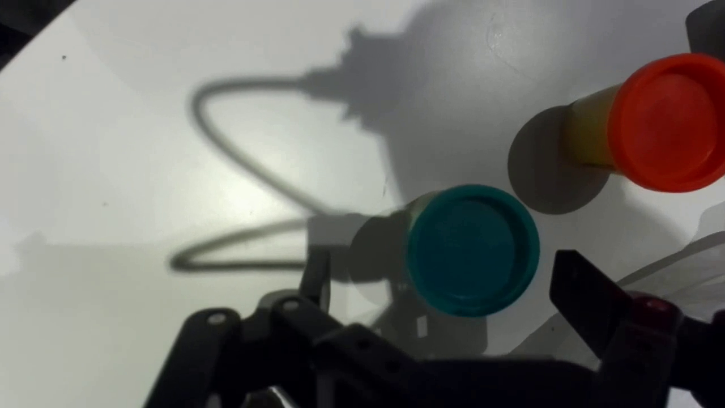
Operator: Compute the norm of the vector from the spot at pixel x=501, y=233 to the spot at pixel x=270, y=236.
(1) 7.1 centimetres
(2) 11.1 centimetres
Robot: (2) 11.1 centimetres
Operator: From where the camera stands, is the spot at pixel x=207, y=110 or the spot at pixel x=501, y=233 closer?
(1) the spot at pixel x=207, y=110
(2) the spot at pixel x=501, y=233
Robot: (2) the spot at pixel x=501, y=233
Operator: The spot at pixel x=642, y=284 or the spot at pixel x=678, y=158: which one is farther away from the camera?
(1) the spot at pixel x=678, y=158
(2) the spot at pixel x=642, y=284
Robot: (2) the spot at pixel x=642, y=284
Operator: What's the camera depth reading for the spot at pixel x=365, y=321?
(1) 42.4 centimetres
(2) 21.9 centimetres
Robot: (2) 21.9 centimetres
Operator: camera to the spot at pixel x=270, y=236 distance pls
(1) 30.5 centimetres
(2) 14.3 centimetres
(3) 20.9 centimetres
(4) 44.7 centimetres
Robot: (3) 20.9 centimetres
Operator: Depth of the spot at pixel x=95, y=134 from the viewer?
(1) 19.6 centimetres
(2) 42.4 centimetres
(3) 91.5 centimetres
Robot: (1) 19.6 centimetres
